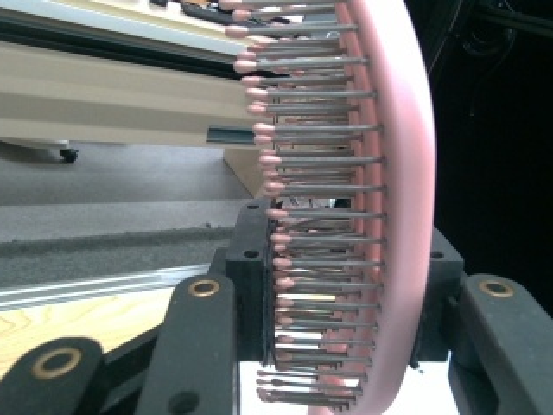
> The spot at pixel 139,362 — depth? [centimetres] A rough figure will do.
Estimated at 7 centimetres.
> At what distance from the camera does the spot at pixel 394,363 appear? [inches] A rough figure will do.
I'd estimate 3 inches.
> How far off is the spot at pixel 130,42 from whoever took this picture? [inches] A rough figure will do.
Depth: 36 inches.
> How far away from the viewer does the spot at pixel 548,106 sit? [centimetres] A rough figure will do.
About 106 centimetres from the camera.
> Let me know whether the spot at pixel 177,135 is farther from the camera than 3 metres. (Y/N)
N
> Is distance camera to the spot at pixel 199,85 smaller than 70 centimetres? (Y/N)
N
